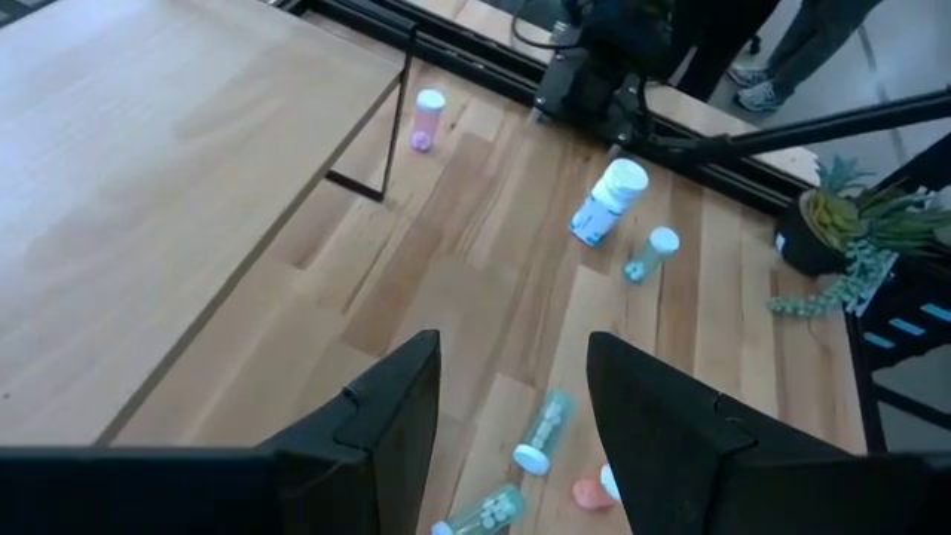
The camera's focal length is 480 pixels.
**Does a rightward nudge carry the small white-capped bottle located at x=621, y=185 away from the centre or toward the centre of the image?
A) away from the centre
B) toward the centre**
A

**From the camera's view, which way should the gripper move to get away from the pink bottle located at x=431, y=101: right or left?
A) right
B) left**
A

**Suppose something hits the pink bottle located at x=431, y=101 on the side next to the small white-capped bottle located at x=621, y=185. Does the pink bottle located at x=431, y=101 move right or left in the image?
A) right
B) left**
B

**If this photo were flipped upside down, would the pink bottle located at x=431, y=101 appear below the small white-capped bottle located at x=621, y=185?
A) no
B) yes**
B

